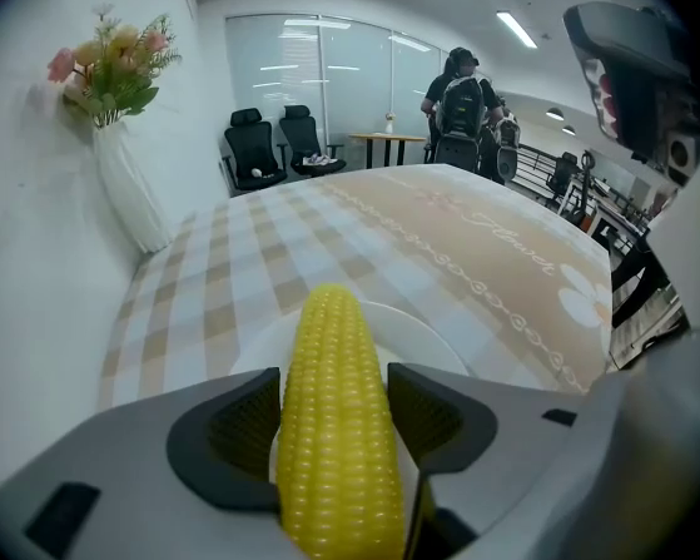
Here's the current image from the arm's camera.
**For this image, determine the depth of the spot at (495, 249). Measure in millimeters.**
The spot at (495, 249) sits about 218 mm away.

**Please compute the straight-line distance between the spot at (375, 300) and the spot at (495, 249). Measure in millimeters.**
185 mm or so.

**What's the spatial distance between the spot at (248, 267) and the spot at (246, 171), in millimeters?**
Somewhere around 2102 mm.

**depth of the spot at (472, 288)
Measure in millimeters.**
172 mm from the camera.

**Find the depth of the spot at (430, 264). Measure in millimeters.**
The camera is 197 mm from the spot at (430, 264).

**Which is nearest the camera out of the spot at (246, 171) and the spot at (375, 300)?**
I'd say the spot at (375, 300).

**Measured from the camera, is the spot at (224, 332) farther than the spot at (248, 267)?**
No

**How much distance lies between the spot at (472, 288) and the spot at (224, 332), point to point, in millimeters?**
The distance is about 233 mm.

